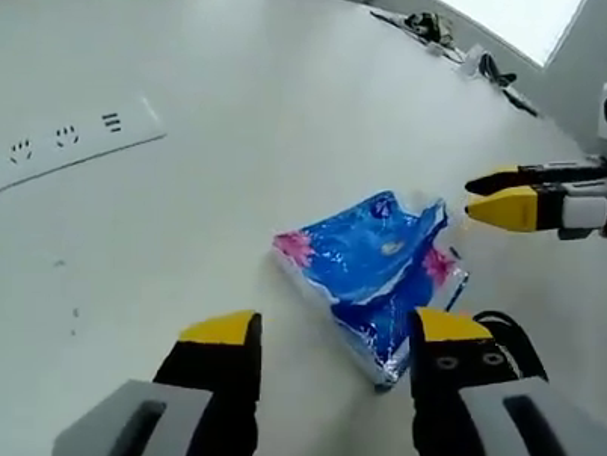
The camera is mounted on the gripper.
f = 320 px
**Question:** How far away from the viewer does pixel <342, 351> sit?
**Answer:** 172 mm

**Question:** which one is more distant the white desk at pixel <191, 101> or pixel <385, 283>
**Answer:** the white desk at pixel <191, 101>

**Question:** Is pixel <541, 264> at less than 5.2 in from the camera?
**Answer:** no

